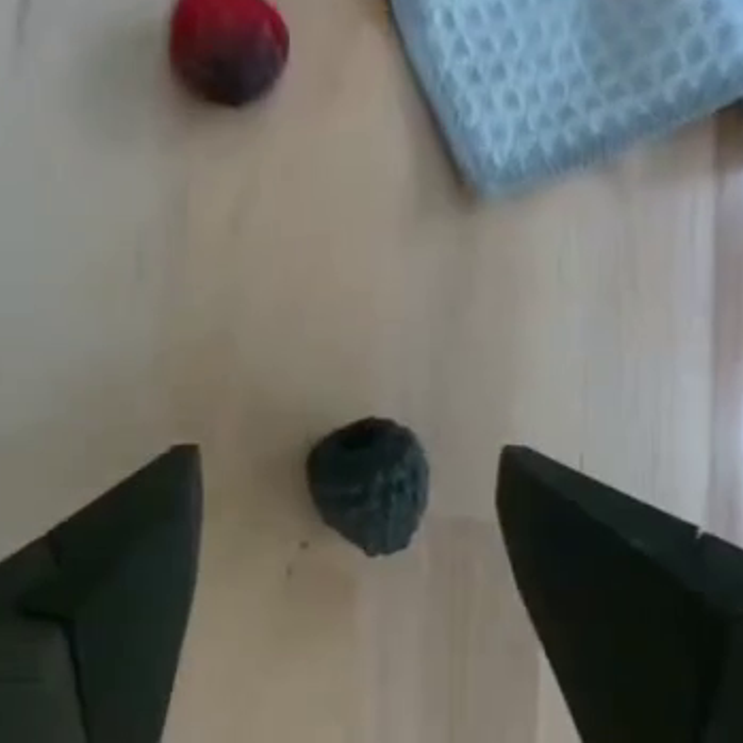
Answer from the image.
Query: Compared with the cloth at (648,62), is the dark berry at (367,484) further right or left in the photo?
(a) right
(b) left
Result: b
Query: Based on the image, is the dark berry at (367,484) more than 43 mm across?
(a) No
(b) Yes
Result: a
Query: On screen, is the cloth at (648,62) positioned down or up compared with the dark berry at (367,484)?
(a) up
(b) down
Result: a
